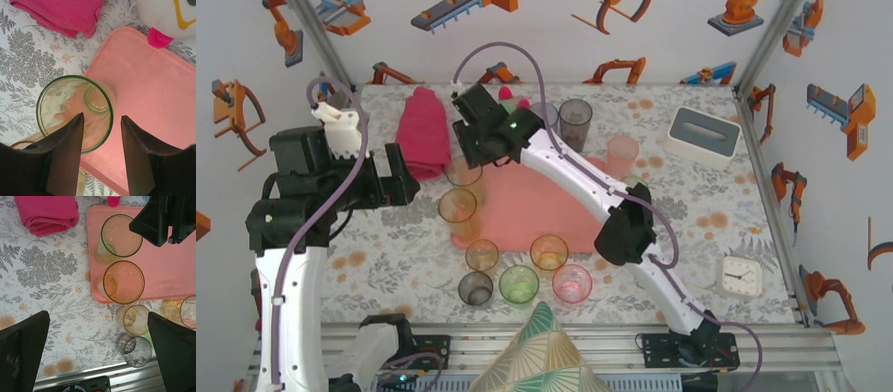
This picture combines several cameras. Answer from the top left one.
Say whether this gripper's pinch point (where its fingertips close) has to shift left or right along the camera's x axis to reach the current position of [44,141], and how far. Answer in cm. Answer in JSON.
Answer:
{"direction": "left", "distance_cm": 3.2}

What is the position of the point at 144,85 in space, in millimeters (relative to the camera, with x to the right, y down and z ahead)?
(83, -23, 281)

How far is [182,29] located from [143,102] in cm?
12.9

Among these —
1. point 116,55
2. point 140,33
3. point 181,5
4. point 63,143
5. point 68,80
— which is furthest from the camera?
point 116,55

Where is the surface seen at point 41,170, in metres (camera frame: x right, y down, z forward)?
(-0.019, 0.025, 0.055)

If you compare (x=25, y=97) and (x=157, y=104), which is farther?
(x=25, y=97)

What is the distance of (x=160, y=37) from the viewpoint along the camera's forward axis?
0.768 ft

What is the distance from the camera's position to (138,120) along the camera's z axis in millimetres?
292

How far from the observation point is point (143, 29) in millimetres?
271

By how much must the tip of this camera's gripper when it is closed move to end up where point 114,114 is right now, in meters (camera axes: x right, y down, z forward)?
(0.028, 0.013, 0.152)

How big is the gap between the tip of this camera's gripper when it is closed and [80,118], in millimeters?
25

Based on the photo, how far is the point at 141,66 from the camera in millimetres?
278

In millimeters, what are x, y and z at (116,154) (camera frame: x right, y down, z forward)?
(36, 109, 310)

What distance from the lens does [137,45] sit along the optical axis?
0.274m

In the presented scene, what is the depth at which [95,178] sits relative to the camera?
0.330m

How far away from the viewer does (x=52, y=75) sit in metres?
0.316

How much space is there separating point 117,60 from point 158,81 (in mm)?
81

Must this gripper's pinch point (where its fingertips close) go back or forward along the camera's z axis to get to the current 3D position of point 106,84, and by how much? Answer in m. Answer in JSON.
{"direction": "forward", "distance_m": 0.145}

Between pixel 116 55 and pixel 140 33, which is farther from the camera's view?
pixel 116 55

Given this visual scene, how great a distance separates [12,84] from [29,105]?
0.056 metres

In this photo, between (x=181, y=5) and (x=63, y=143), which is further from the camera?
(x=181, y=5)

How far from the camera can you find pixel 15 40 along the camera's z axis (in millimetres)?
321

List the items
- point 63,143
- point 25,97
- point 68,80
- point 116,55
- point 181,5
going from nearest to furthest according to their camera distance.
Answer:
1. point 63,143
2. point 68,80
3. point 181,5
4. point 116,55
5. point 25,97

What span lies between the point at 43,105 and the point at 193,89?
9.44 inches

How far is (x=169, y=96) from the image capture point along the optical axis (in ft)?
0.904

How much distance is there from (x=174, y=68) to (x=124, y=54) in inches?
3.49
